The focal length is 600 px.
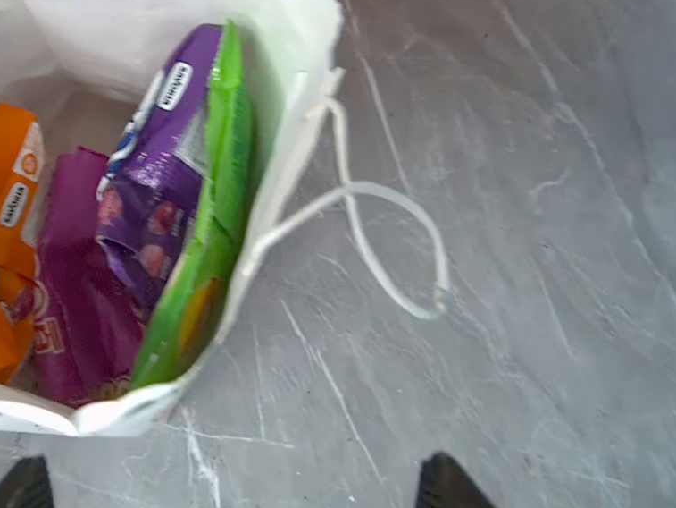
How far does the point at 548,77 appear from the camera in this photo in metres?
0.484

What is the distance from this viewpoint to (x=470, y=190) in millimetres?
467

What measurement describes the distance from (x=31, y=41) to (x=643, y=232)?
1.349 ft

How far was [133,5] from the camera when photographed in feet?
0.782

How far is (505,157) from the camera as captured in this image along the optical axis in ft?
1.547

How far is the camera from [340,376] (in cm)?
44.0

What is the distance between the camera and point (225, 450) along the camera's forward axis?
43.1cm

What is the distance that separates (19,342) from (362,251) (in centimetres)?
25.0

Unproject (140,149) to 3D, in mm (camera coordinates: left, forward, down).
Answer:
(86, 249, -42)

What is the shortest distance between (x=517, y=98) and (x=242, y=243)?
0.306m

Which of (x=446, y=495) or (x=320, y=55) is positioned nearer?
(x=446, y=495)

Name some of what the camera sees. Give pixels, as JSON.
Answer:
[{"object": "loose cord handle", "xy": [379, 227]}]

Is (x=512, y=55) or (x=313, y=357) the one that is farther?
(x=512, y=55)

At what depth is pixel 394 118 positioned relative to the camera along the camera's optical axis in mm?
478

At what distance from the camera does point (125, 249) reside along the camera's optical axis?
0.839 feet

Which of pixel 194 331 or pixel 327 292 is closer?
pixel 194 331

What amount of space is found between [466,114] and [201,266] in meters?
0.305

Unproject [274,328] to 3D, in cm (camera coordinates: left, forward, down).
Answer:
(4.8, 44.7, 4.8)
